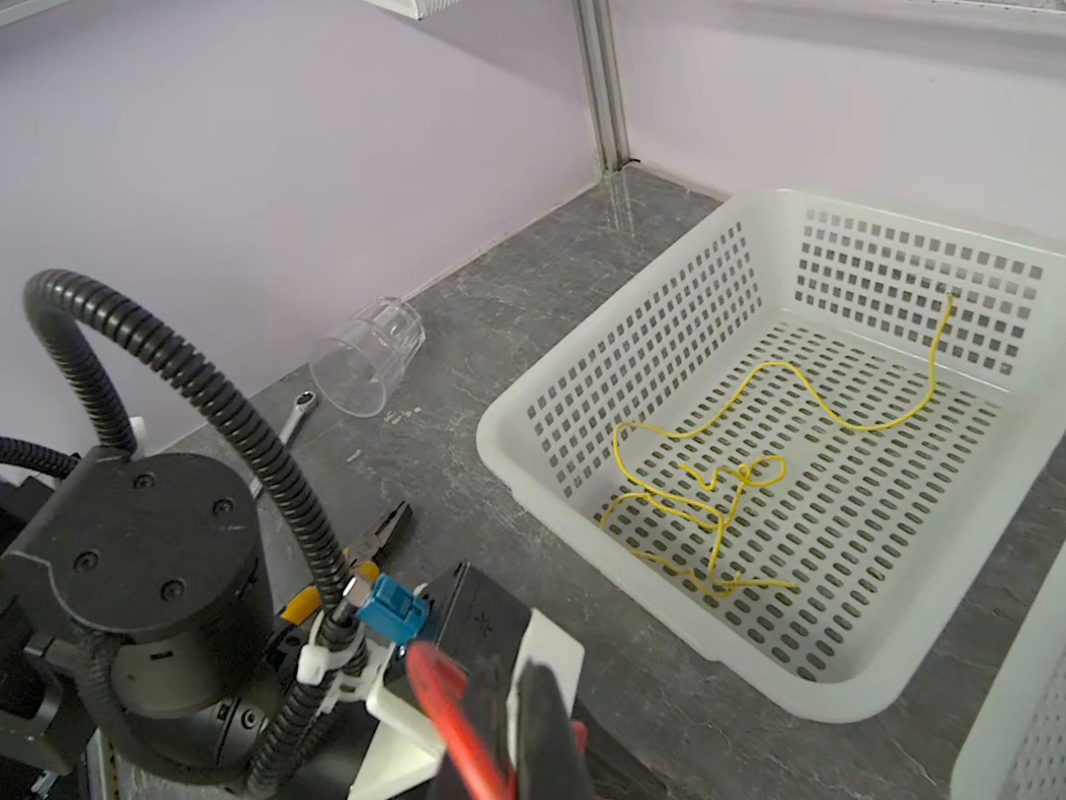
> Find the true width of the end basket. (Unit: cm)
26.7
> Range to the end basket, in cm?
51.3
